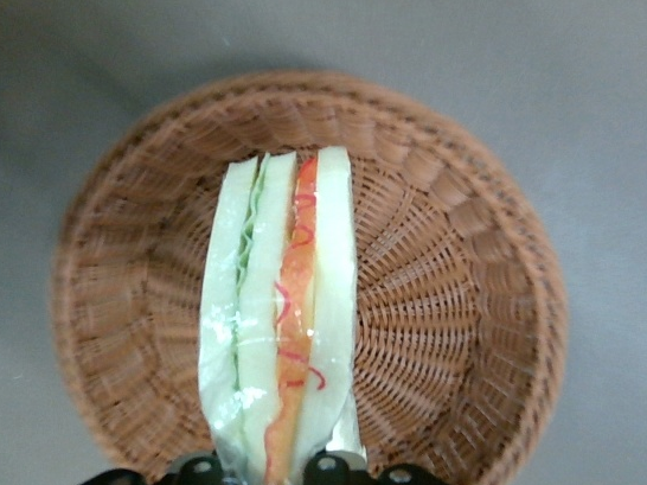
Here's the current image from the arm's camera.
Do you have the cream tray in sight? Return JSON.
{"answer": false}

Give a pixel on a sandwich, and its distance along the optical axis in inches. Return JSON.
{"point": [282, 339], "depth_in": 5}

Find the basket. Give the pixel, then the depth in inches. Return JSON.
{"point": [454, 316], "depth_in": 11}

